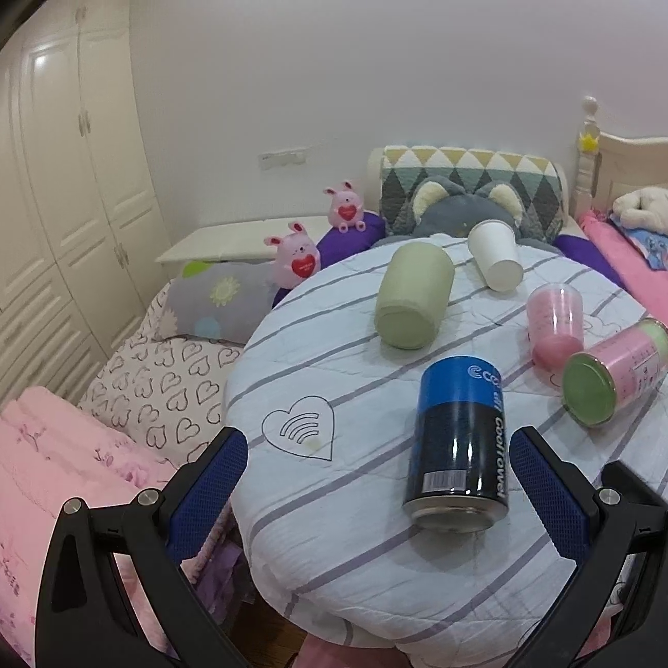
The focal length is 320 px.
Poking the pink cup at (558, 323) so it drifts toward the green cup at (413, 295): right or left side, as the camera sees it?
right
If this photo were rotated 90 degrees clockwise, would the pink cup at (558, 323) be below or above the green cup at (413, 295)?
below
